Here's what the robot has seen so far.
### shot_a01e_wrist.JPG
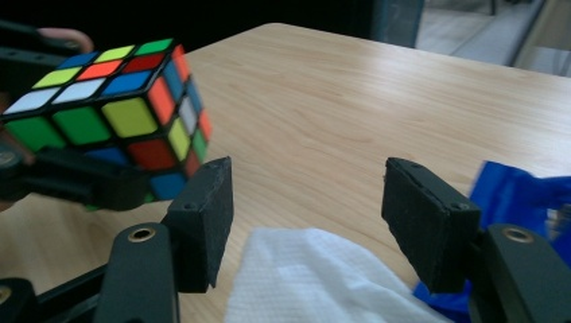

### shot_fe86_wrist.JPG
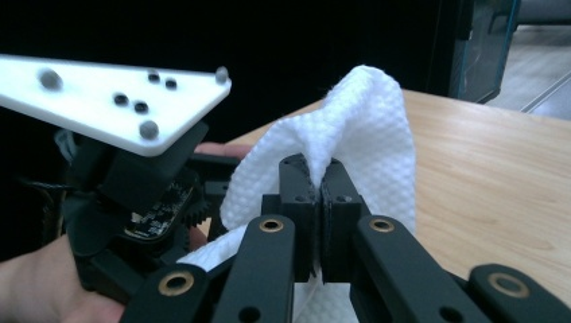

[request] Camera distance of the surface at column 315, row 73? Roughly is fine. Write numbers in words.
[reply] One hundred forty centimetres.
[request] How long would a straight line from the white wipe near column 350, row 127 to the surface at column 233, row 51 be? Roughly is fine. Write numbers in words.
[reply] One hundred thirteen centimetres.
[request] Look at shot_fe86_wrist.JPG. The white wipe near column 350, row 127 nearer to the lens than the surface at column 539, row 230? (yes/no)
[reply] Yes.
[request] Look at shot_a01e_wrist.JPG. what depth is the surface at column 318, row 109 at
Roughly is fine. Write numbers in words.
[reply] Thirty-three centimetres.
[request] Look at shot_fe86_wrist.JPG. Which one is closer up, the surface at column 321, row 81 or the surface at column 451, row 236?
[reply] The surface at column 451, row 236.
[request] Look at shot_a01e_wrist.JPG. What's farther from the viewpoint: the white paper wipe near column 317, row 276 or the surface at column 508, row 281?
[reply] The white paper wipe near column 317, row 276.
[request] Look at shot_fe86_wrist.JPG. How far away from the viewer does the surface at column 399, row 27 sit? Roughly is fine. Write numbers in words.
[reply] One hundred twenty-seven centimetres.
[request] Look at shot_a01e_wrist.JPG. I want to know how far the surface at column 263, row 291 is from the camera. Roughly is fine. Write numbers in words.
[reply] Eighteen centimetres.
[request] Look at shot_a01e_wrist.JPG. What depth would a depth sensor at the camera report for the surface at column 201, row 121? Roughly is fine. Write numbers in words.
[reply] Sixteen centimetres.
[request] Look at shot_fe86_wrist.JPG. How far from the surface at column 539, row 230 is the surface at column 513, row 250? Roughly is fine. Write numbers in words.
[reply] Four centimetres.
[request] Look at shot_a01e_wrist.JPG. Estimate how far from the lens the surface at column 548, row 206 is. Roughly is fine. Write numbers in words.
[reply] Eighteen centimetres.
